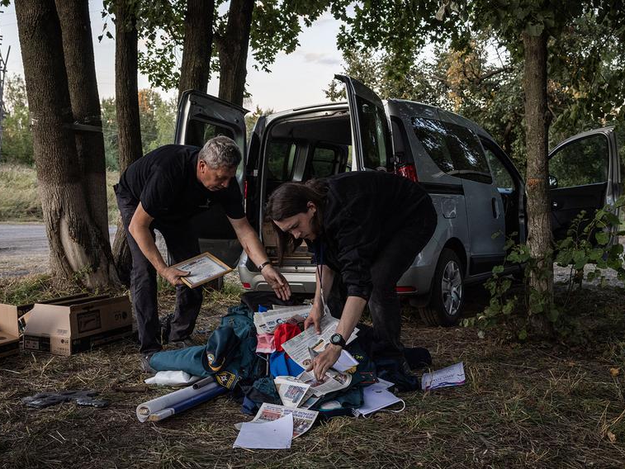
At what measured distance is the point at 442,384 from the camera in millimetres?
3424

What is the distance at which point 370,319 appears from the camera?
529cm

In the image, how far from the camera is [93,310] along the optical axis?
432 centimetres

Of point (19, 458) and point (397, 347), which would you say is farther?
point (397, 347)

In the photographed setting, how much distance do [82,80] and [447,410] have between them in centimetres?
518

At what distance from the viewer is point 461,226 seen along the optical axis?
16.2ft

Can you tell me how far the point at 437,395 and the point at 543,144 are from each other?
2330 mm

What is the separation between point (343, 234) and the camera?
2912 millimetres

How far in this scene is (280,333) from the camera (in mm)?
3199

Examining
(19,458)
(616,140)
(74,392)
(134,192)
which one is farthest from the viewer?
(616,140)

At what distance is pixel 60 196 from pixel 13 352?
6.51ft

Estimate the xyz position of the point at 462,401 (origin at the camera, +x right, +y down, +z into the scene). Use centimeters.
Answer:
(86, 96, 318)

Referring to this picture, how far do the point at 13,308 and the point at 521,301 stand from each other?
4.95m

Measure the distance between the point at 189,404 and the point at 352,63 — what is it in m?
16.7

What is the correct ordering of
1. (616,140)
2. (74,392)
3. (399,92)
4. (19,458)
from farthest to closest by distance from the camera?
(399,92) → (616,140) → (74,392) → (19,458)

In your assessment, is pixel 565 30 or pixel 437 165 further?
pixel 565 30

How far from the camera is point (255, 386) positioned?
3166mm

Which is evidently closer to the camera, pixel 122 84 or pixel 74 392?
pixel 74 392

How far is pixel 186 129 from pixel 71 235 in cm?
202

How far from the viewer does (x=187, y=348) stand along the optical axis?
3.54 metres

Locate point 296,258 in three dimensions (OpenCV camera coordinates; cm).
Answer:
(-13, 21, 471)

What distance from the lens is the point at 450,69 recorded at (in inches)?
612

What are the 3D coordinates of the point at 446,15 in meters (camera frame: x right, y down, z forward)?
(0.97, -1.59, 4.02)
